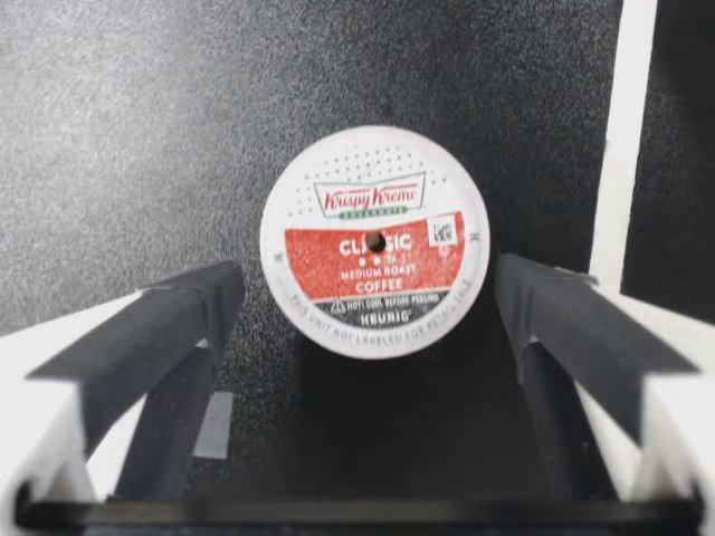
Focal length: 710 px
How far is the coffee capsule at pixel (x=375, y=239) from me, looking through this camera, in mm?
159 millimeters
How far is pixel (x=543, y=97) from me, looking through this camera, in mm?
191 millimeters
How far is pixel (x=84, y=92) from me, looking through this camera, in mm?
195 millimeters
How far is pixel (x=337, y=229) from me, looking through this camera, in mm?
158 millimeters
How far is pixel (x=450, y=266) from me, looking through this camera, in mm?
155 millimeters
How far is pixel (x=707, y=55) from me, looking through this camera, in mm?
189 millimeters
